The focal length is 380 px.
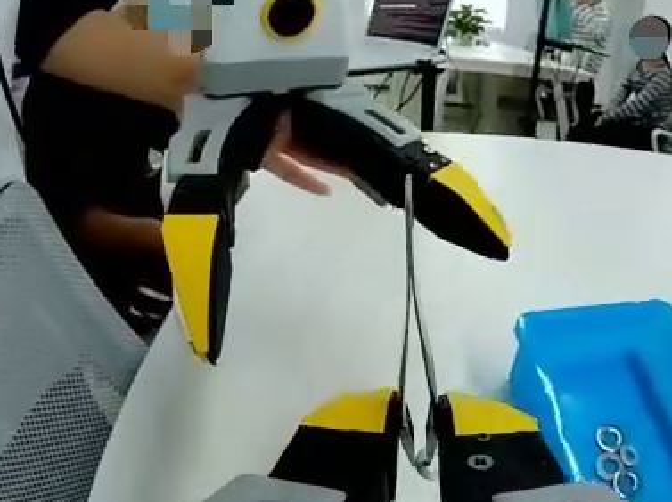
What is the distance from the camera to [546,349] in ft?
0.668

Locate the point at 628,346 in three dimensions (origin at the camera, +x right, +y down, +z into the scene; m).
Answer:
(0.200, 0.074, 0.201)

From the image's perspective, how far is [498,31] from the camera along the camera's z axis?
10.930 feet

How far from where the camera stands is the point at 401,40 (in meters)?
0.734

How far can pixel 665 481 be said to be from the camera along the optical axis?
125 mm

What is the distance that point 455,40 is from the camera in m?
2.548

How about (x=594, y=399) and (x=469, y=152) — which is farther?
(x=469, y=152)

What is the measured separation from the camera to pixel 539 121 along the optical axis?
6.512 feet

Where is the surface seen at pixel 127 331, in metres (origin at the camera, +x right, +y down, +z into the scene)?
(-0.167, 0.064, 0.259)

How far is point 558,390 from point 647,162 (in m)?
0.590

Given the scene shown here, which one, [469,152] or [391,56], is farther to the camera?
[391,56]

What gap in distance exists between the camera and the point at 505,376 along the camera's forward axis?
0.730ft

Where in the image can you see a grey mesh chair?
(13, 396)

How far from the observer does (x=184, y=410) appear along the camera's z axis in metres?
0.221

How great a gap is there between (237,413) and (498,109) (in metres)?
2.806

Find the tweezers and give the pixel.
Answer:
(412, 305)

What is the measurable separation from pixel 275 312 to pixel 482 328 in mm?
159

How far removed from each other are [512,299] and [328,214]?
0.214 metres
